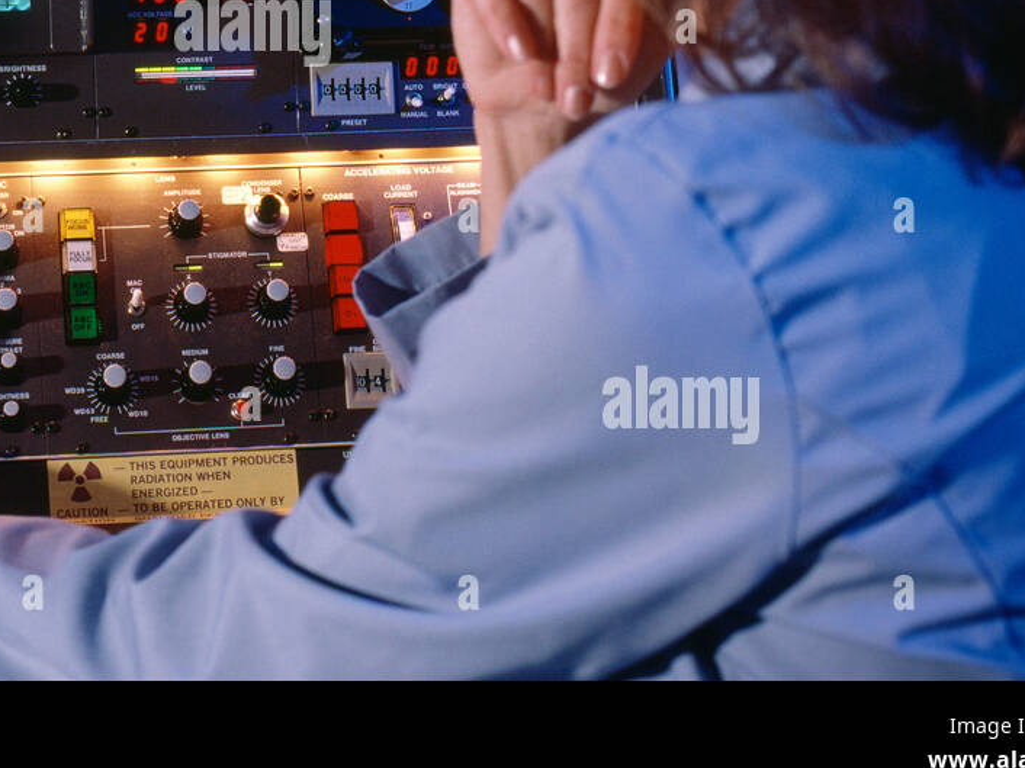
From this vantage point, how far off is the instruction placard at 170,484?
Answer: around 41.1 inches
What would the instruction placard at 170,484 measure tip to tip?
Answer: around 4.5 inches
